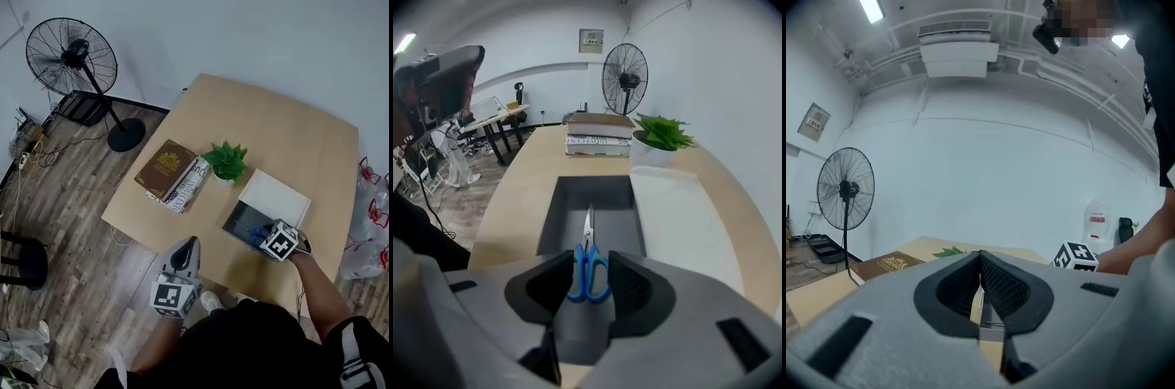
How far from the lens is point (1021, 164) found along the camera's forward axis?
120.2 cm

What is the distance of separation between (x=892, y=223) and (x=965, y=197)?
2.918 ft

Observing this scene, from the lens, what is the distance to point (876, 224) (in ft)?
3.42

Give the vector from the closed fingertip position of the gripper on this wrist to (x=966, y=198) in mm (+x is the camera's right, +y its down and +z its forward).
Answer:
(-141, -12, 1019)

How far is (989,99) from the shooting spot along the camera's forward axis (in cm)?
131.1

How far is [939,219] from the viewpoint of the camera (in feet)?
3.58

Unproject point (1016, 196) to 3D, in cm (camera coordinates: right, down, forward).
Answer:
(36.2, 1.9, 115.5)

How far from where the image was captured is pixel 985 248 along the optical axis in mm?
913

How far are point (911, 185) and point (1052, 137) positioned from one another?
1.80m

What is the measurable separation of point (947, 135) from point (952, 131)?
78 mm

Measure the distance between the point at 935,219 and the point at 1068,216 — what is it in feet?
4.89

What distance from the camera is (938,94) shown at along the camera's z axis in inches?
51.27

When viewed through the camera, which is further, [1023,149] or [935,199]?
[1023,149]

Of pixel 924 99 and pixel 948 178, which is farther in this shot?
pixel 924 99

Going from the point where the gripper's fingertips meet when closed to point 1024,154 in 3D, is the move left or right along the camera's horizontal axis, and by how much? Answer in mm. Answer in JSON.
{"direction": "right", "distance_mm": 491}

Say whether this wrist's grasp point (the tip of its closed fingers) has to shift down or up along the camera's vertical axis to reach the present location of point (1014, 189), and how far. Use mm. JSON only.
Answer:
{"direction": "up", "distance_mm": 104}

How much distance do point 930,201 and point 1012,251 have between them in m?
0.90

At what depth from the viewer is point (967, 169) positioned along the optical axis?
3.826ft

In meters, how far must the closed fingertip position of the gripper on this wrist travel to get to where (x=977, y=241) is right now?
1.06

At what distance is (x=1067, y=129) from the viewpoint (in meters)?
1.32

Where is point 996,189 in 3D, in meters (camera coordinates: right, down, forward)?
(0.158, -0.050, 1.154)

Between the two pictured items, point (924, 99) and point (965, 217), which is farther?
point (924, 99)

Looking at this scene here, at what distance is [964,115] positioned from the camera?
4.121 ft

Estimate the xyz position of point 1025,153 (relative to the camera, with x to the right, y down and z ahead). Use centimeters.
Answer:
(50.5, -46.7, 122.1)

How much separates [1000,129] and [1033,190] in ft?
2.61
